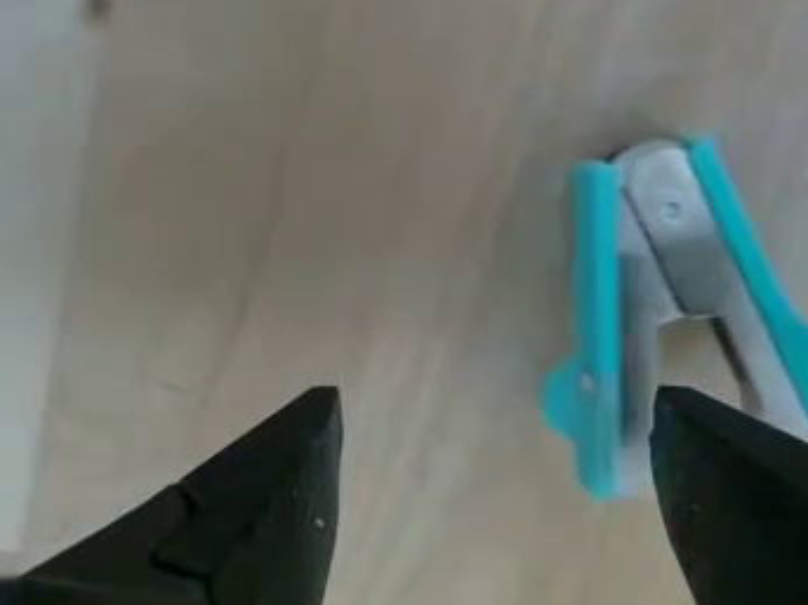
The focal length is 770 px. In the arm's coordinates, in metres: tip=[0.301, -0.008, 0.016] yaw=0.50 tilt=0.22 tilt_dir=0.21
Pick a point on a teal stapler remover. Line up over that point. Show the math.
Teal stapler remover: at (684, 307)
Going straight down, the gripper lands at: (447, 331)
Offset right in the image: about 0.035 m
Offset up in the image: about 0.009 m
Image right, in the arm's axes = (cos(yaw), sin(yaw)) = (cos(0.50), sin(0.50)) = (0.878, 0.479)
Image up, in the arm's axes = (-sin(yaw), cos(yaw)) = (-0.479, 0.878)
Move = offset right * image right + offset up * image up = 0.035 * (0.878, 0.479) + 0.009 * (-0.479, 0.878) = (0.026, 0.025) m
New position = tip + move = (0.301, -0.008) + (0.026, 0.025) = (0.327, 0.017) m
Distance to move = sqrt(0.026^2 + 0.025^2) = 0.036 m
Already lined up (within 0.02 m)? 0.036 >= 0.02, so no
